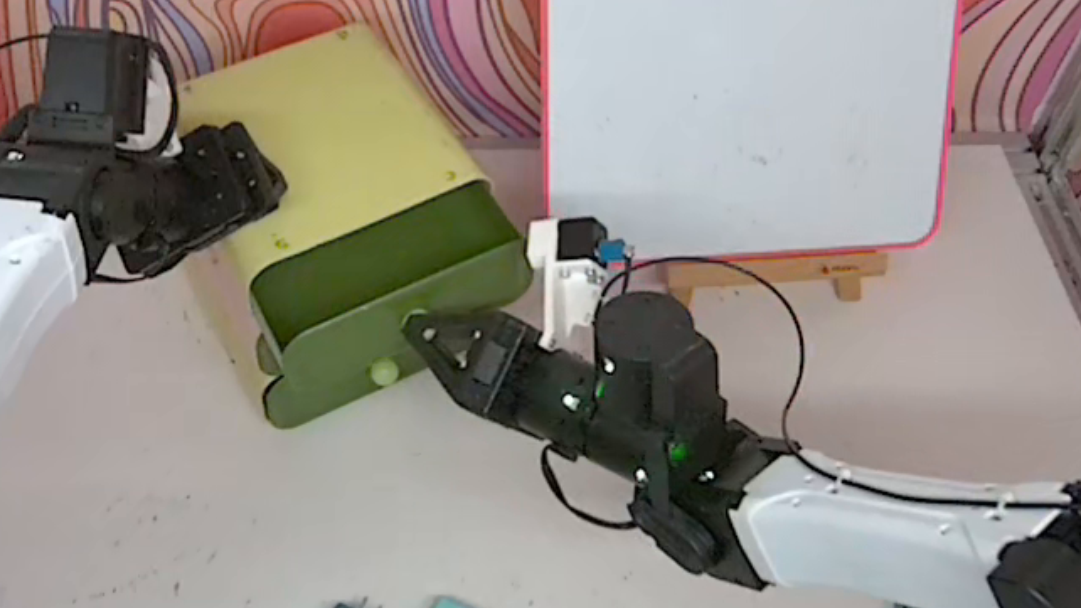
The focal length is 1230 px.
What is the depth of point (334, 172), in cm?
90.6
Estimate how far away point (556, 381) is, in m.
0.77
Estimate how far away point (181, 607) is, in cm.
93.0
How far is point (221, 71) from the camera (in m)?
0.97
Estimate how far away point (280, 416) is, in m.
0.99
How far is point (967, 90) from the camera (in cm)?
122.6
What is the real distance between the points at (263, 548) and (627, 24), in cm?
50.7
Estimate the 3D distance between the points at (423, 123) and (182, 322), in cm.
30.1
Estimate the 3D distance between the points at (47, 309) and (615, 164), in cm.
56.3
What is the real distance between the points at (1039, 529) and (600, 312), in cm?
26.4
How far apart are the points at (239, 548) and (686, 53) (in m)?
0.53
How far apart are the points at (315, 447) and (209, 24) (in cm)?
41.4
